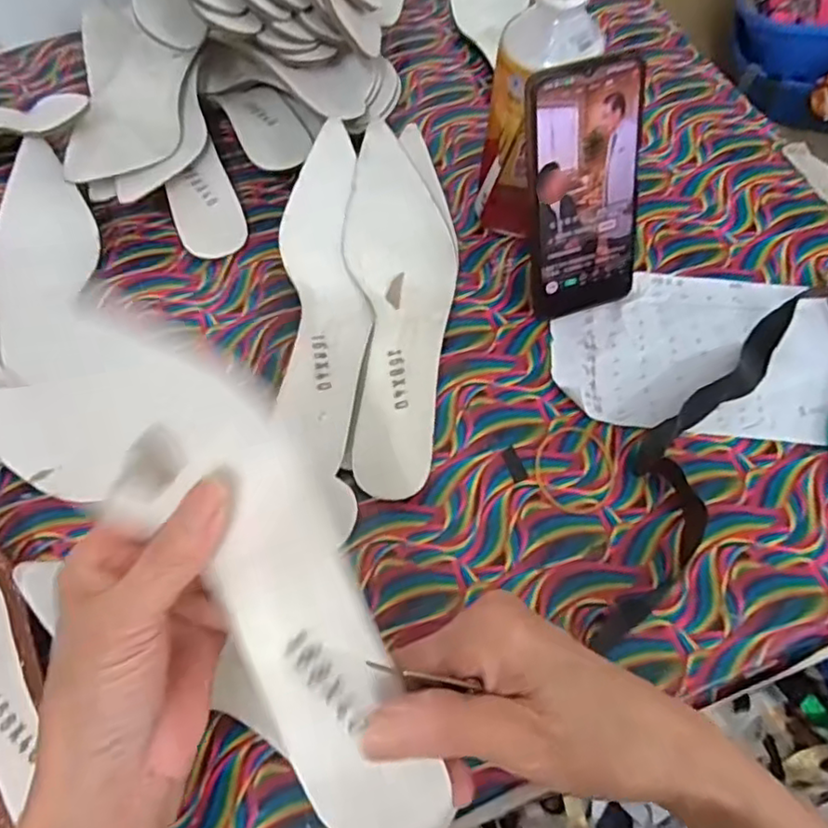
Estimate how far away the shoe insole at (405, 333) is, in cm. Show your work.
Endpoints: (405, 128), (405, 499)
Actual size ~ 24.8 cm
Apparent size = 499 - 128 = 371 px
Focal length ~ 630 px
Distance = focal length * actual size / apparent size = 630 * 24.8 / 371 = 42.1 cm
